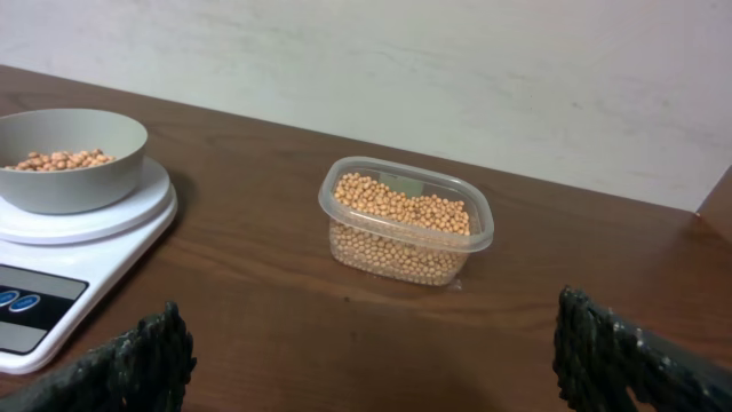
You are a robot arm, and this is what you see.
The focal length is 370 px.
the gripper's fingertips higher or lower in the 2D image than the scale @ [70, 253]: lower
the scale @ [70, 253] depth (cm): 28.1
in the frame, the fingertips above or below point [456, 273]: below
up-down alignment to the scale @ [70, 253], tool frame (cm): down by 8.0
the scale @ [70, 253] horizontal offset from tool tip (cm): left by 22.4
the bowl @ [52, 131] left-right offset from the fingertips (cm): left by 28.5
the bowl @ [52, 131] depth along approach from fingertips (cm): 25.8
